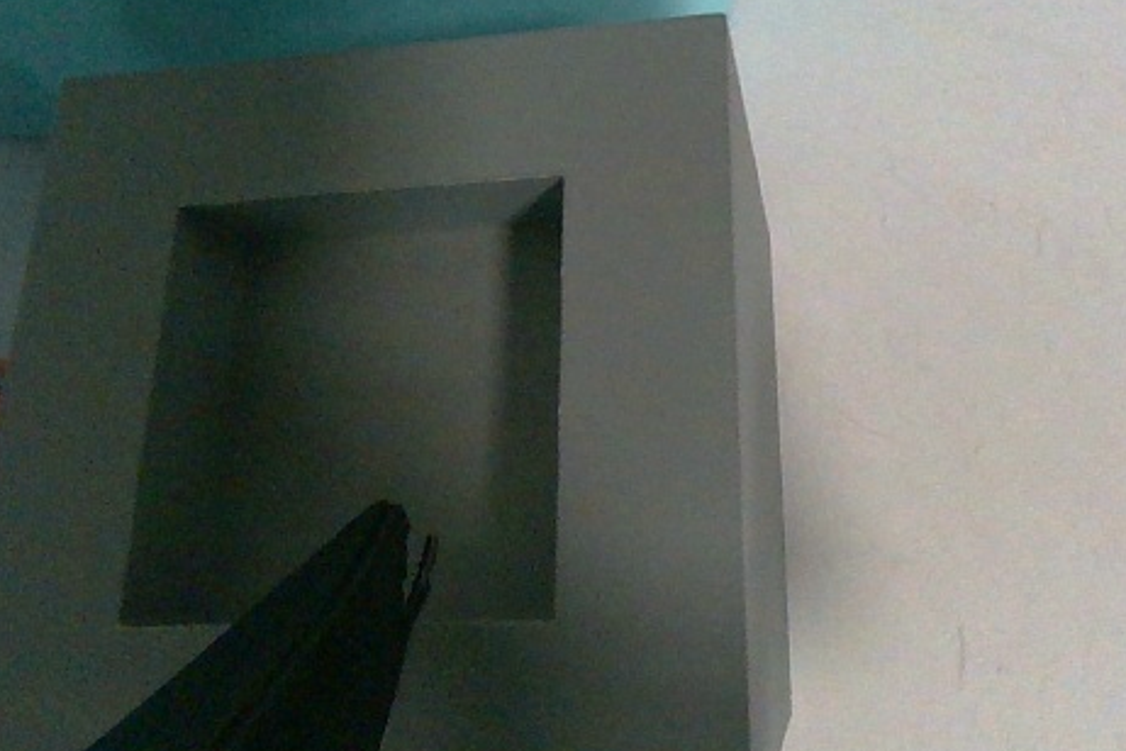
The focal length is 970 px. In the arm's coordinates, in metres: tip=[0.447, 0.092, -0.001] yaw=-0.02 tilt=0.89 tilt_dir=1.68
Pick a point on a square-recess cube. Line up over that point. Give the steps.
Square-recess cube: at (637, 308)
Spot straight below the gripper: (763, 513)
Error right in the picture ~ -0.014 m
Error up in the picture ~ 0.024 m
Picture right, in the arm's axes = (cos(yaw), sin(yaw)) = (cos(-0.02), sin(-0.02)) = (1.000, -0.020)
Picture up, in the arm's axes = (-sin(yaw), cos(yaw)) = (0.020, 1.000)
Move = error right * picture right + error up * picture up = -0.014 * (1.000, -0.020) + 0.024 * (0.020, 1.000) = (-0.014, 0.024) m
Target = tip + move = (0.447, 0.092) + (-0.014, 0.024) = (0.433, 0.116) m
Length of the move = sqrt((-0.014)**2 + 0.024**2) = 0.028 m
Already lined up (within 0.02 m)? 0.028 >= 0.02, so no
